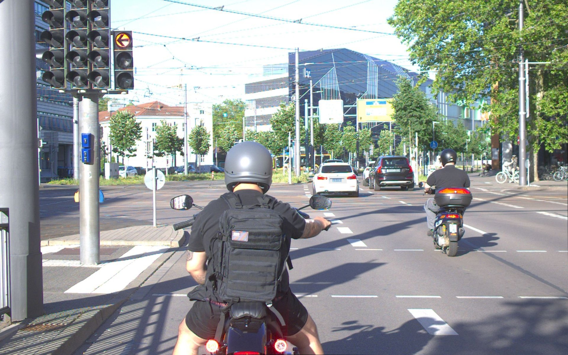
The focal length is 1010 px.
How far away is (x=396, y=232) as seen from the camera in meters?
21.0

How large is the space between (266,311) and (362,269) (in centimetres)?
907

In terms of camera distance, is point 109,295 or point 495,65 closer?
point 109,295

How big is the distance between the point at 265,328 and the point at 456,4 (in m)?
59.0

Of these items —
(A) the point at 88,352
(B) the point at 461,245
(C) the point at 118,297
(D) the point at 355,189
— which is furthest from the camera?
(D) the point at 355,189

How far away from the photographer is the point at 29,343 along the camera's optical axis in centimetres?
776

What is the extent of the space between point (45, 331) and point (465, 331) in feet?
12.1

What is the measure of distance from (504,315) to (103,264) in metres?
6.17

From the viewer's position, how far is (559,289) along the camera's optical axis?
1213cm

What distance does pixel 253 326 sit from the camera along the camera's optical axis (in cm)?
487

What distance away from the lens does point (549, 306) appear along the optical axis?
10.9 m

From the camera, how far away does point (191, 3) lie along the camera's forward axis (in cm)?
3085

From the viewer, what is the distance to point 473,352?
8.20 m

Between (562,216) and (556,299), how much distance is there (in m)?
16.2

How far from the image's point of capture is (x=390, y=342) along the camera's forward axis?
8.63m

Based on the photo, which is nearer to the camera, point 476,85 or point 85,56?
point 85,56

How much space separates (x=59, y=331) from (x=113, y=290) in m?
3.24

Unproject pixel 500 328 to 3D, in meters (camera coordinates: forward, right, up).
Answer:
(9.31, 2.01, -1.41)

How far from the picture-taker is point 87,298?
425 inches

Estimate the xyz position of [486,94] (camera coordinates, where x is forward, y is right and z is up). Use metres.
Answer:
(67.69, 13.67, 5.25)

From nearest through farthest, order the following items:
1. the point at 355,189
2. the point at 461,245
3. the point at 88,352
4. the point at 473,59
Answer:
the point at 88,352, the point at 461,245, the point at 355,189, the point at 473,59

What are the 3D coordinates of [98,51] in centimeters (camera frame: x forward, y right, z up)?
(1385, -251, 166)

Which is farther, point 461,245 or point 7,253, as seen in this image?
point 461,245
